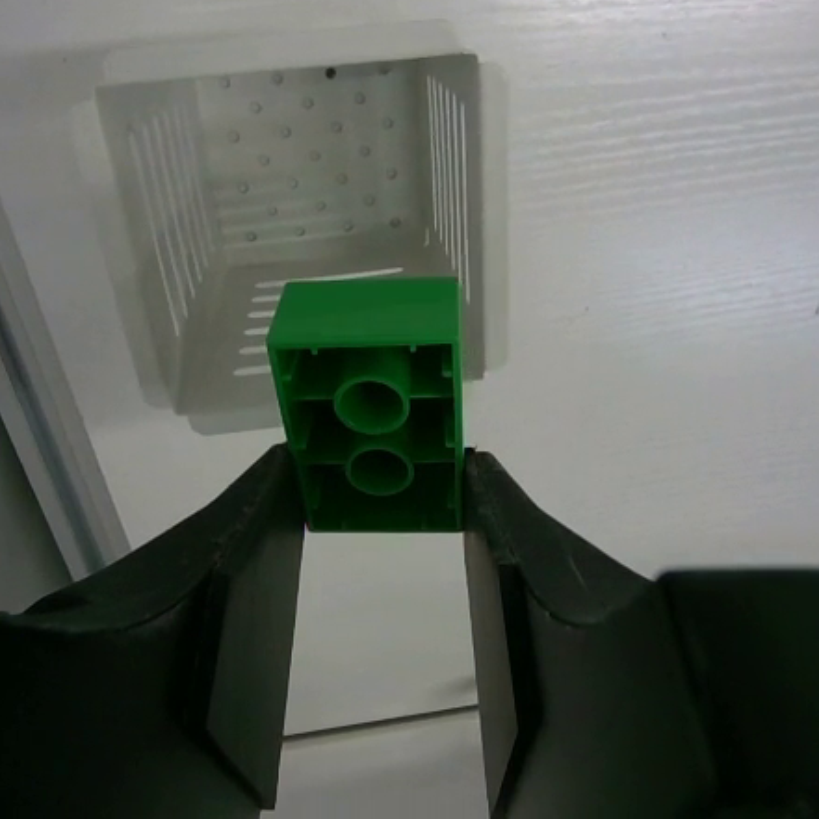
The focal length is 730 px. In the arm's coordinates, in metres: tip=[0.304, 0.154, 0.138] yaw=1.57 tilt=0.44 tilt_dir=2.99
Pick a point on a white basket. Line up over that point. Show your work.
White basket: pixel (169, 244)
Spot straight below the gripper: (384, 464)
Offset right in the picture ≈ -0.051 m
Offset up in the picture ≈ 0.033 m
Picture right, in the arm's axes = (cos(yaw), sin(yaw)) = (cos(1.57), sin(1.57)) = (0.001, 1.000)
Picture up, in the arm's axes = (-sin(yaw), cos(yaw)) = (-1.000, 0.001)
Move = offset right × picture right + offset up × picture up = -0.051 × (0.001, 1.000) + 0.033 × (-1.000, 0.001) = (-0.033, -0.051) m
New position = tip + move = (0.304, 0.154) + (-0.033, -0.051) = (0.271, 0.103) m
Distance to move = √((-0.033)² + (-0.051)²) = 0.061 m
Lined up to begin with (within 0.02 m)? 0.061 ≥ 0.02, so no
